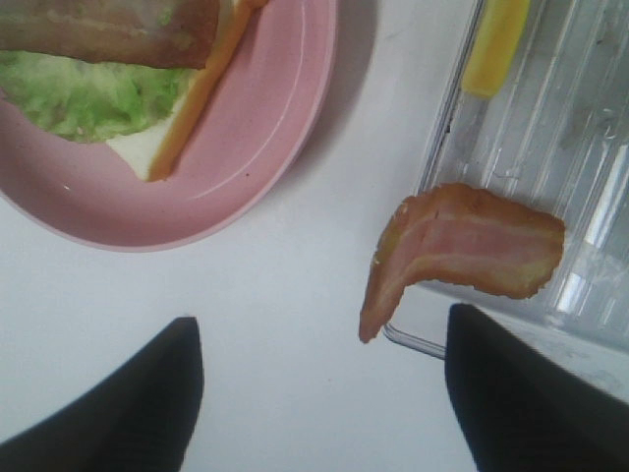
The side of the gripper that the strip near x=462, y=235 is on is the right.
The approach depth from the fingertips to the strip near x=462, y=235 is about 9cm.
